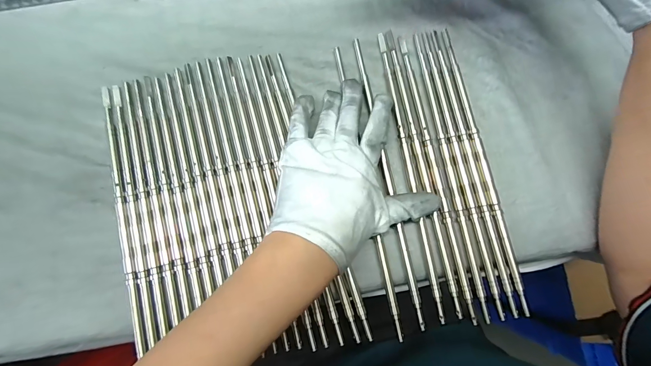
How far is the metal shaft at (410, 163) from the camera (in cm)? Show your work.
Opposite edges: (382, 33), (444, 322)
Actual size ~ 26.3 cm
Apparent size = sqrt((444 - 382)**2 + (322 - 33)**2) = 296 px
Focal length ~ 330 px
Depth = focal length * actual size / apparent size = 330 * 26.3 / 296 = 29.3 cm
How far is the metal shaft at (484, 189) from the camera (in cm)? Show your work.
Opposite edges: (442, 30), (524, 314)
Actual size ~ 26.3 cm
Apparent size = sqrt((524 - 442)**2 + (314 - 30)**2) = 296 px
Depth = focal length * actual size / apparent size = 330 * 26.3 / 296 = 29.3 cm
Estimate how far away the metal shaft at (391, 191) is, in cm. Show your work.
Opposite edges: (355, 39), (423, 331)
Actual size ~ 26.5 cm
Apparent size = sqrt((423 - 355)**2 + (331 - 39)**2) = 300 px
Depth = focal length * actual size / apparent size = 330 * 26.5 / 300 = 29.1 cm
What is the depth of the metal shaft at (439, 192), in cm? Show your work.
Opposite edges: (405, 40), (471, 319)
Actual size ~ 25.4 cm
Apparent size = sqrt((471 - 405)**2 + (319 - 40)**2) = 287 px
Depth = focal length * actual size / apparent size = 330 * 25.4 / 287 = 29.2 cm
